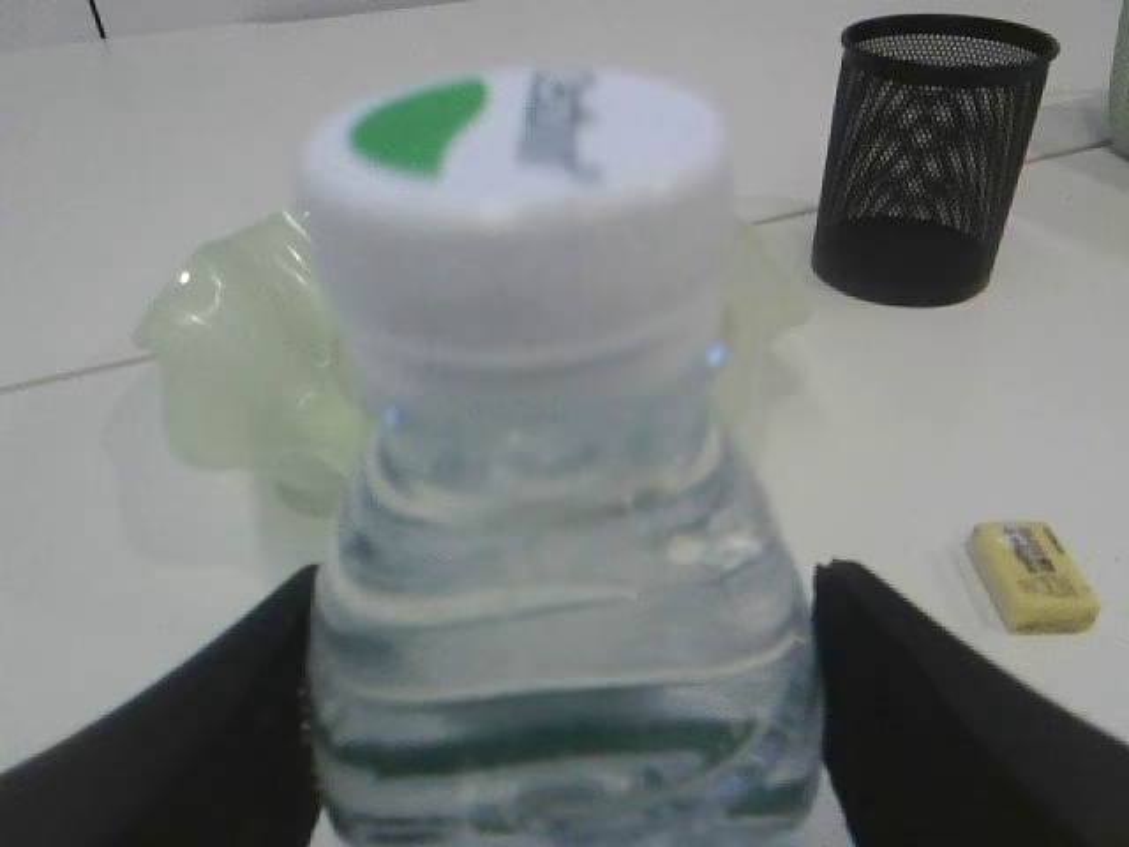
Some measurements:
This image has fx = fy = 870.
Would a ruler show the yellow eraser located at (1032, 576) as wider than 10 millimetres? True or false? true
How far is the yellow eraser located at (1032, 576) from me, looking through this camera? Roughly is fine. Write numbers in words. two hundred forty millimetres
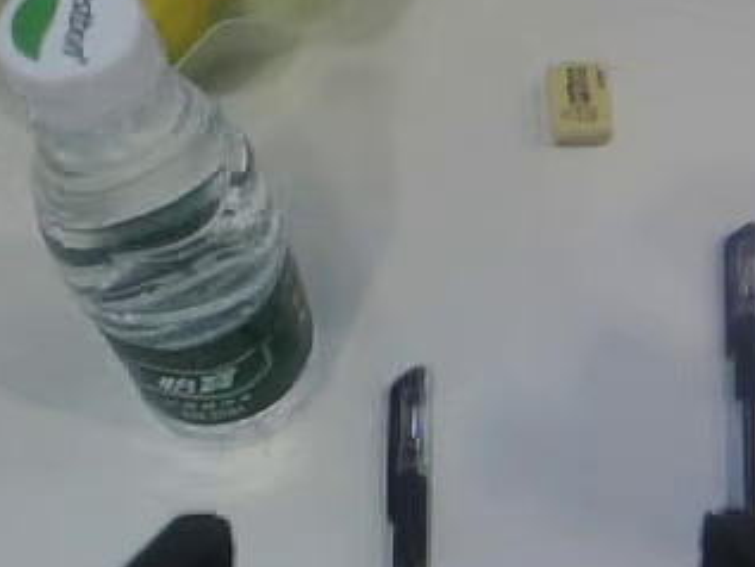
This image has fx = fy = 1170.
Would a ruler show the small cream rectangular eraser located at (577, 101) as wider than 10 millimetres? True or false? true
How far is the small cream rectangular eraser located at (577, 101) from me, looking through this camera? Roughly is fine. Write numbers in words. four hundred forty-two millimetres
